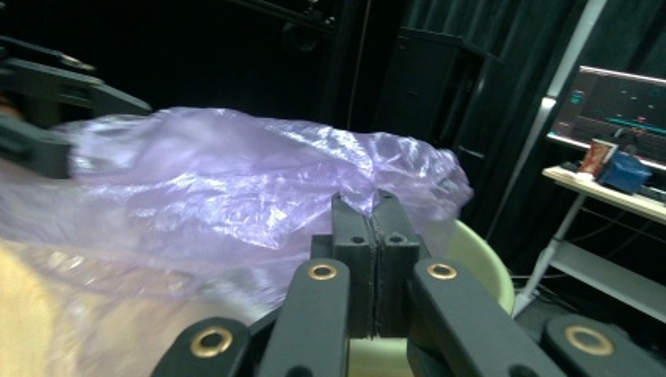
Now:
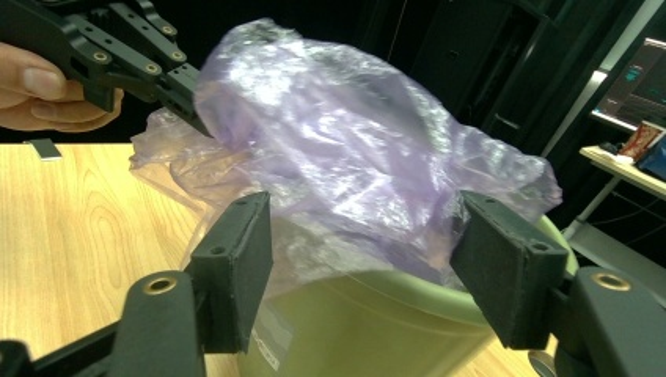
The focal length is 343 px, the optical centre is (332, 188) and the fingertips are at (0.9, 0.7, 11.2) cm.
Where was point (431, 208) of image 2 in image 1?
[309, 247]
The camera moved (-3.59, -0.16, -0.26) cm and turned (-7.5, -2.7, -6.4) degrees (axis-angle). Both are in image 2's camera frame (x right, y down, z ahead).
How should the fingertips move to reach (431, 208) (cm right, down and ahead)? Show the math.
Same point in image 1: (309, 247)
Lens distortion: small
With the camera's turn undone = (309, 247) rotated by (7.5, 2.7, 6.4) degrees = (322, 200)
Shift in x = 322 - 431 = -109 px
Pixels from centre = 322 - 332 = -10 px
Depth = (focal length * move right - pixels from centre * move ahead) / shift = (343 * (-3.59) - (-10) * (-0.26)) / (-109) = (-1231.37 - 2.6) / (-109) = -1233.97 / (-109) = 11.3 cm
Right of the camera = (x - centre x) * depth / focal length = (431 - 332) * 11.3 / 343 = 3.3 cm
Down from the camera = (y - centre y) * depth / focal length = (208 - 188) * 11.3 / 343 = 0.7 cm
From the fingertips = (right, down, depth) - fingertips = (3.3, 0.7, 11.3) - (0.9, 0.7, 11.2) = (2.4, 0.0, 0.1) cm
Is that point where the fingertips would close? maybe
